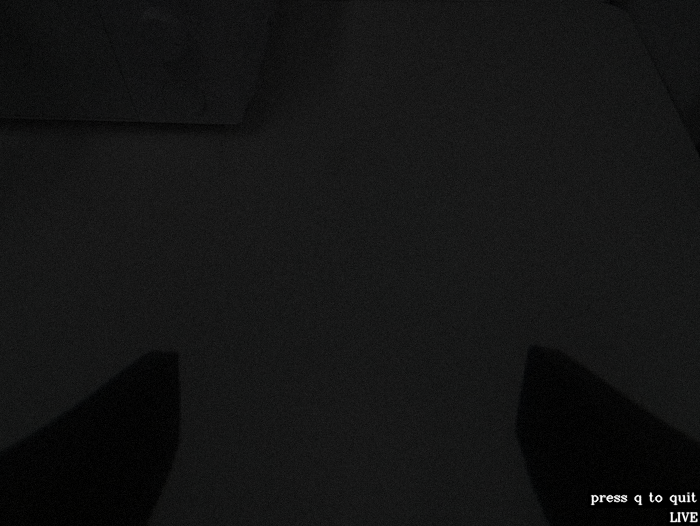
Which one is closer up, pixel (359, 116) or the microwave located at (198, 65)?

The microwave located at (198, 65).

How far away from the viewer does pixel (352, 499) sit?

13 inches.

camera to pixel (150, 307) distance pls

16 inches.

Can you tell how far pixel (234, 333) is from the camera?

16 inches.

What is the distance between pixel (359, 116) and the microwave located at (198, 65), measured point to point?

6 inches.

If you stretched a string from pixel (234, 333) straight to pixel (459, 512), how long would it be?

7 inches.

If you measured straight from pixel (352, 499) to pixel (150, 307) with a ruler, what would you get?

8 inches.

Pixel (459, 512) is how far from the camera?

13 inches.

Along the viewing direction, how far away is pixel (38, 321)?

16 inches.

